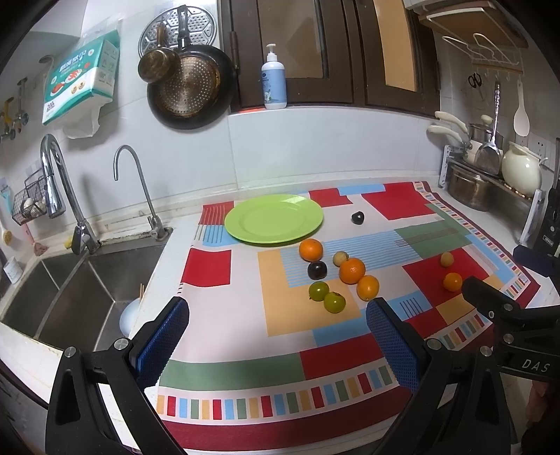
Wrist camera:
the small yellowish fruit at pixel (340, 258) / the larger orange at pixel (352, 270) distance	4 cm
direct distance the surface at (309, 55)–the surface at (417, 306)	68 cm
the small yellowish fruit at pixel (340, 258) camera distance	34 cm
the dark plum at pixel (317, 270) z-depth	32 cm
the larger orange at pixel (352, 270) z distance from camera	30 cm
